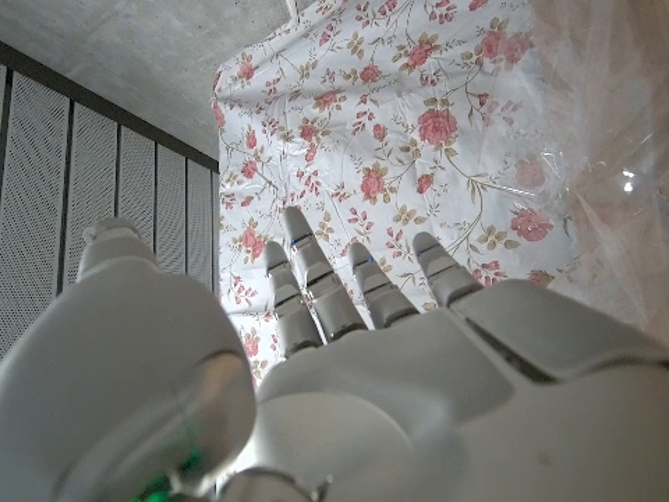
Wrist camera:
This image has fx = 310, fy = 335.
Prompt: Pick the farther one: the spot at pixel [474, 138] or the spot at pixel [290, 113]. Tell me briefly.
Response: The spot at pixel [290, 113] is further away.

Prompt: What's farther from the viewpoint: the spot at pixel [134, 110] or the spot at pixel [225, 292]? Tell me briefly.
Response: It would be the spot at pixel [134, 110].

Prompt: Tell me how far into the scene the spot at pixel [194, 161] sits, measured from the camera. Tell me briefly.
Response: I'd say 1806 mm.

